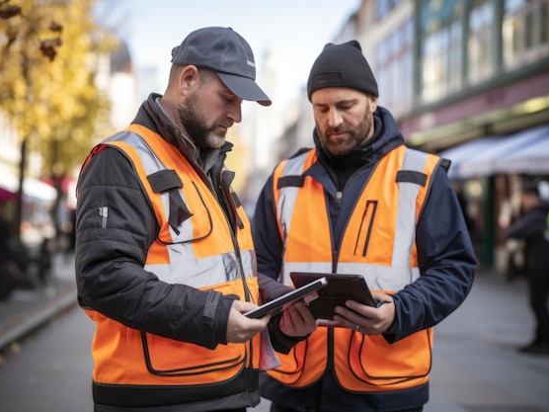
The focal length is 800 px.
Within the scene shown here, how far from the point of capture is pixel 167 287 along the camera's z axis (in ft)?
7.46

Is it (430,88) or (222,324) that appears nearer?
(222,324)

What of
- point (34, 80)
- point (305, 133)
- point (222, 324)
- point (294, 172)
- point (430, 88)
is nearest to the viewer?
point (222, 324)

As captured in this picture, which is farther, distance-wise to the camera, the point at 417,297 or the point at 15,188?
the point at 15,188

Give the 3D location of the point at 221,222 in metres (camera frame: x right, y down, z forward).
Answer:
(-0.17, 0.05, 2.52)

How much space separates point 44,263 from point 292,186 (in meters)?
14.3

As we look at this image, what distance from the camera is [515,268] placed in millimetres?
18579

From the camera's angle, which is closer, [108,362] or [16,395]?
[108,362]

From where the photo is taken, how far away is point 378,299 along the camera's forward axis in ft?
9.32

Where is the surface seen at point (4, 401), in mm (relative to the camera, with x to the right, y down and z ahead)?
(-2328, 1686, 6925)

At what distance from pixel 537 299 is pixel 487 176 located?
1340 cm

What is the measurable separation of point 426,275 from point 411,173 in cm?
40

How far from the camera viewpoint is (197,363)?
7.78 feet

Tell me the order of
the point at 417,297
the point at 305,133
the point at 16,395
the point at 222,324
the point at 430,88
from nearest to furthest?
the point at 222,324 < the point at 417,297 < the point at 16,395 < the point at 430,88 < the point at 305,133

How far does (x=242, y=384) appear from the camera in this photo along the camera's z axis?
249 cm

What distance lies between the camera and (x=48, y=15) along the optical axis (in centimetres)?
1504

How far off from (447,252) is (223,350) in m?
1.05

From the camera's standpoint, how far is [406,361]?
118 inches

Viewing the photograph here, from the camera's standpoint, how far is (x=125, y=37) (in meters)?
23.3

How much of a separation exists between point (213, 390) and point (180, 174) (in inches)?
26.0

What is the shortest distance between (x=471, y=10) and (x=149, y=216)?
878 inches

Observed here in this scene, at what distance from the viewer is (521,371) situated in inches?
329

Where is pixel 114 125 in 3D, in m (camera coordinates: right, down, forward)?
(-6.10, -3.04, 30.48)
